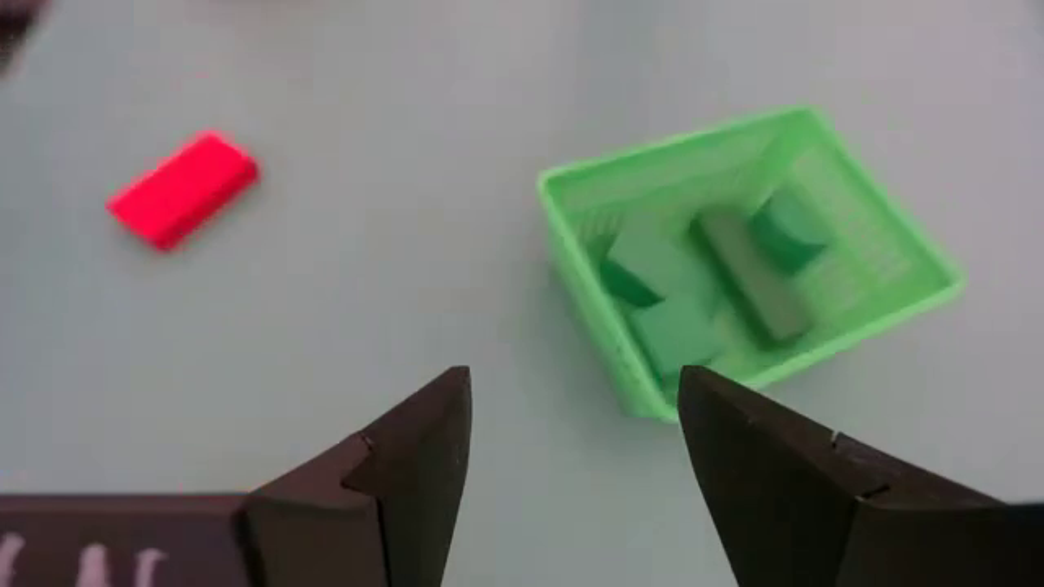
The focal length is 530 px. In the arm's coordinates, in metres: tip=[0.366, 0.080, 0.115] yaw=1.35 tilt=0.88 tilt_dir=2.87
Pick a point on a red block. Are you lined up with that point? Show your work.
Red block: at (198, 180)
Where the gripper would land if lowered vertically: (533, 488)
Offset right in the image ≈ -0.161 m
Offset up in the image ≈ 0.132 m
Image right, in the arm's axes = (cos(yaw), sin(yaw)) = (cos(1.35), sin(1.35)) = (0.219, 0.976)
Image up, in the arm's axes = (-sin(yaw), cos(yaw)) = (-0.976, 0.219)
Move = offset right * image right + offset up * image up = -0.161 * (0.219, 0.976) + 0.132 * (-0.976, 0.219) = (-0.164, -0.128) m
Target = tip + move = (0.366, 0.080) + (-0.164, -0.128) = (0.202, -0.048) m
Length of the move = sqrt((-0.164)^2 + (-0.128)^2) = 0.208 m
Lined up (within 0.02 m)? 0.208 >= 0.02, so no
